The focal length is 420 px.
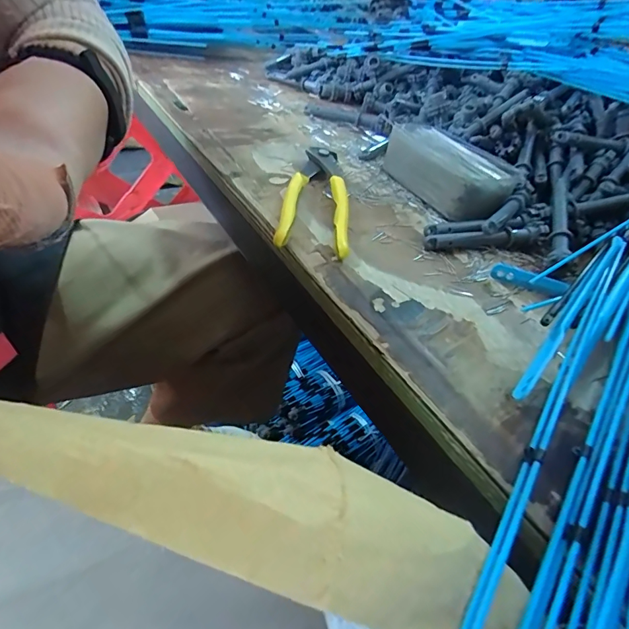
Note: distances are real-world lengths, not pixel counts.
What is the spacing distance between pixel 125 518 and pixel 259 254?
0.235 m

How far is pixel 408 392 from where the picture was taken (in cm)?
20.4

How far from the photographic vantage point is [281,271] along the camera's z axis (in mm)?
293

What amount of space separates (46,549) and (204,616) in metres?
0.083

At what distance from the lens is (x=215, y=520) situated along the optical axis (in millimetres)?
102

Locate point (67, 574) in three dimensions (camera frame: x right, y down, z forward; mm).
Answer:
(-83, 87, 142)

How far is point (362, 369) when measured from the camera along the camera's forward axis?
23.5cm

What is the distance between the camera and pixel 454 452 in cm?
18.7

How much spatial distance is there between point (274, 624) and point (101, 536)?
0.370 ft

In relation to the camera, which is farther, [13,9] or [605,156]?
[605,156]

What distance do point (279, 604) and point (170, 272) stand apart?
0.296 m

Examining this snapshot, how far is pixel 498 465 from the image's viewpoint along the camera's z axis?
6.92 inches

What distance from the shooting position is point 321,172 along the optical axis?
0.361m

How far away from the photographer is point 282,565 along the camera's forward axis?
0.342 feet

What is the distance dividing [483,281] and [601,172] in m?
0.174

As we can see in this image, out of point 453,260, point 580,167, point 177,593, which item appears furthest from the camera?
point 580,167

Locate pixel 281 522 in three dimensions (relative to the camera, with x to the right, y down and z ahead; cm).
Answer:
(-0.8, 5.3, 10.8)

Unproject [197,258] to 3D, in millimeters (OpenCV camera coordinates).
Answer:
(-114, -54, 411)

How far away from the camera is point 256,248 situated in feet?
1.028

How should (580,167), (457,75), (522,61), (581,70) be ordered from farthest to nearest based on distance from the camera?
(457,75) → (522,61) → (581,70) → (580,167)

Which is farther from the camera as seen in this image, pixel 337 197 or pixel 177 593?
pixel 337 197

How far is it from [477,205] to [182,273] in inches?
10.64

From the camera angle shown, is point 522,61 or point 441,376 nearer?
point 441,376
